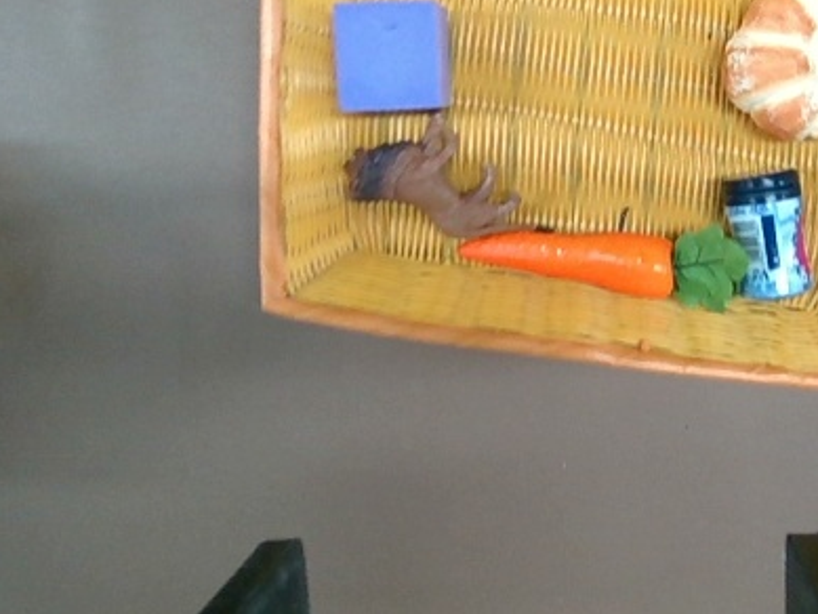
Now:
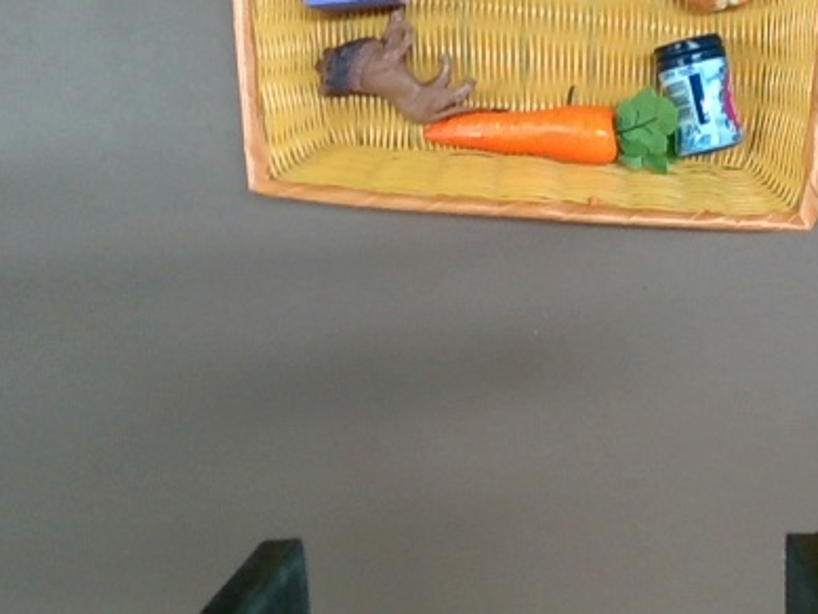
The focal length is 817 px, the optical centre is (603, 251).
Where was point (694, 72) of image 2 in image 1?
[768, 213]
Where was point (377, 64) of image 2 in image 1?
[414, 174]
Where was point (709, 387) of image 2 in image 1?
[749, 539]
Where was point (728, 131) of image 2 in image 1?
[799, 278]
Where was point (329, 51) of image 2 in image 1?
[360, 153]
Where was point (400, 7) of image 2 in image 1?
[443, 109]
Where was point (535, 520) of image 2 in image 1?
out of view
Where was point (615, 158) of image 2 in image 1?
[669, 295]
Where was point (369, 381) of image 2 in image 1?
[376, 507]
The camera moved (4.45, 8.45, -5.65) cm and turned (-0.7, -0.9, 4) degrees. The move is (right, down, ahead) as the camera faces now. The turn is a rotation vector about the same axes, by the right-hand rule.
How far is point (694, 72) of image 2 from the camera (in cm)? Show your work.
In image 1: (768, 213)
Lens distortion: small
Without the rotation = (768, 213) rotated by (0.7, 0.9, -4) degrees = (778, 191)
Parallax in y = 191 - 72 = 119 px
Pixels from centre = 191 - 251 = -60 px
Depth = (focal length × move down - pixels from centre × move ahead) / parallax = (817 × 8.45 - (-60) × (-5.65)) / 119 = (6903.65 - 339) / 119 = 6564.65 / 119 = 55.2 cm
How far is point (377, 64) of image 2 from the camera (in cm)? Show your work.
In image 1: (414, 174)
Lens distortion: small
Without the rotation = (414, 174) rotated by (0.7, 0.9, -4) degrees = (422, 177)
Parallax in y = 177 - 64 = 113 px
Pixels from centre = 177 - 251 = -74 px
Depth = (focal length × move down - pixels from centre × move ahead) / parallax = (817 × 8.45 - (-74) × (-5.65)) / 113 = (6903.65 - 418.1) / 113 = 6485.55 / 113 = 57.4 cm
